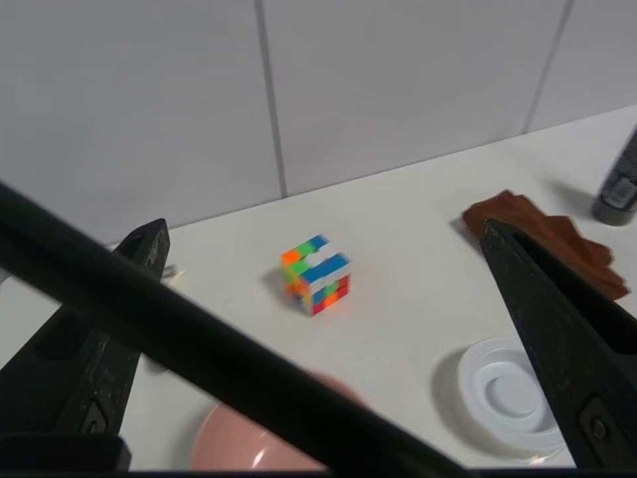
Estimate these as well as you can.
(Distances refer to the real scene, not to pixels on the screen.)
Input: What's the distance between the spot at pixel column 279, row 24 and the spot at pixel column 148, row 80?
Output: roughly 15.3 centimeters
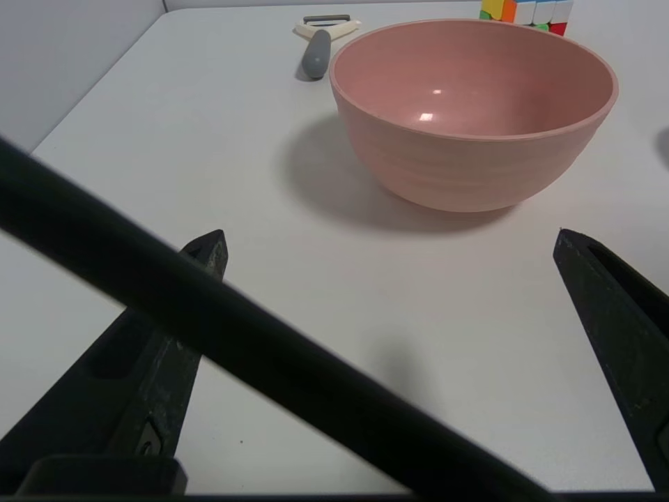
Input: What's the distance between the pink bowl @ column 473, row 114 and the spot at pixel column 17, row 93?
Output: roughly 32.9 centimeters
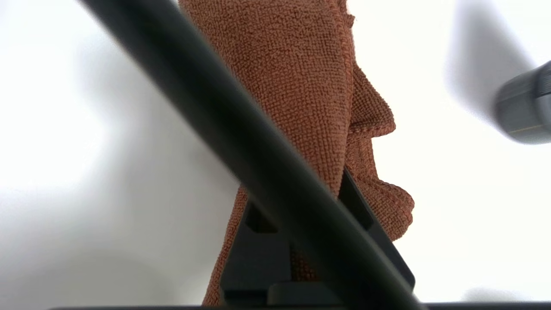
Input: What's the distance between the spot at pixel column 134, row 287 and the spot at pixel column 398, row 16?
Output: roughly 25.0 centimeters
